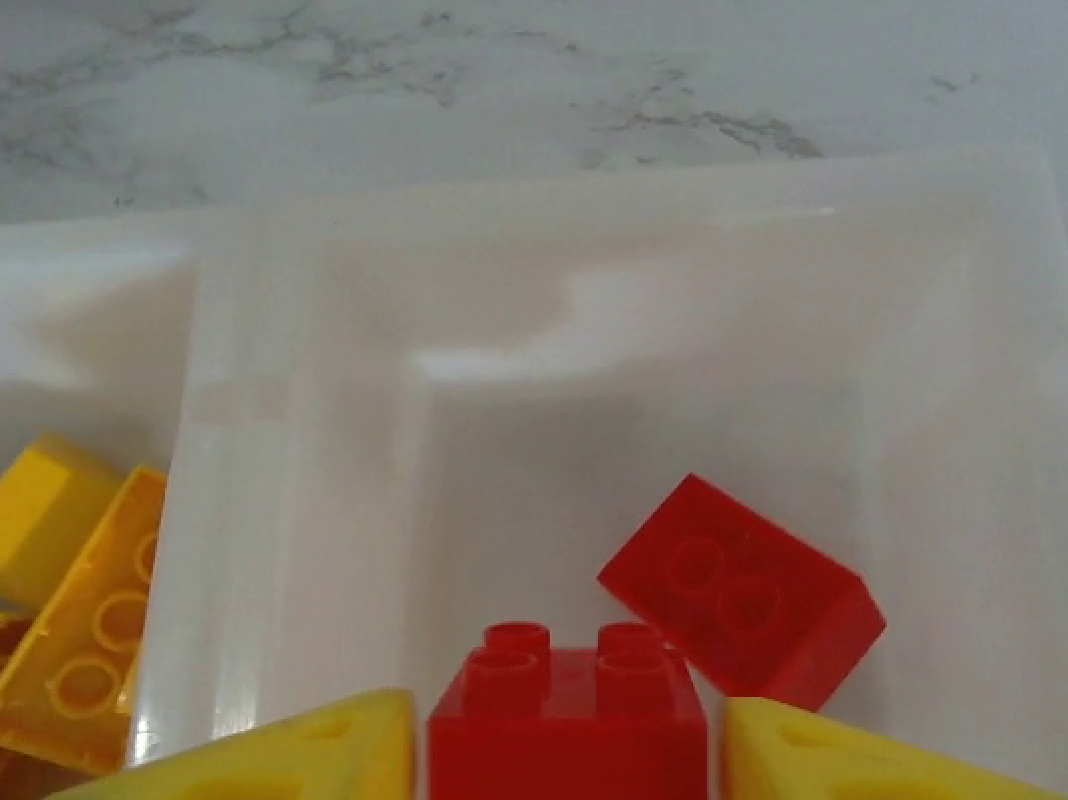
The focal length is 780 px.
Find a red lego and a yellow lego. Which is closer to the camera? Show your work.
Red lego: at (566, 753), depth ≈ 8.1 cm
Yellow lego: at (32, 525), depth ≈ 17.3 cm
Compare the depths: 8.1 < 17.3
Closer: red lego
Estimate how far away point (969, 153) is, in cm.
11.5
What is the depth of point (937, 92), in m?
0.21
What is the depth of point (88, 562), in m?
0.17
